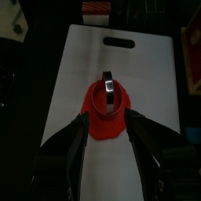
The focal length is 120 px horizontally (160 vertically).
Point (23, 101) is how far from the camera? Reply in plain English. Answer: Its depth is about 26.7 centimetres.
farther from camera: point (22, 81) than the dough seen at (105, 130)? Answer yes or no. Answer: yes
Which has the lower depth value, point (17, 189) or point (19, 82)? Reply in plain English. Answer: Point (17, 189).
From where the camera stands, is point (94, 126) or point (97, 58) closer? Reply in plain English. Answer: Point (94, 126).
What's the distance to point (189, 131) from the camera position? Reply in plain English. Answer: Somewhere near 24.9 centimetres.
